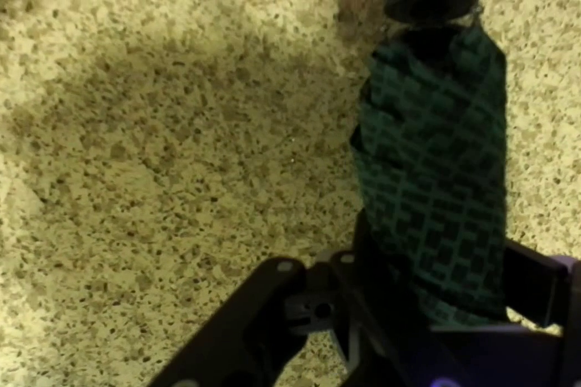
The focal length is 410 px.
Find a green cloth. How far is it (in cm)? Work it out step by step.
Pixel: (428, 139)
Opposite edges: (358, 176), (504, 176)
Size in the image = 504 − 358 = 146 px
Physical size ≈ 4.8 cm
Distance from the camera = focal length × physical size ÷ size in the image = 410 × 4.8 ÷ 146 = 13.5 cm
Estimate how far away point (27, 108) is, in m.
0.18
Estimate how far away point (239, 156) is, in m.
0.20
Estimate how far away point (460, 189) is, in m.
0.13
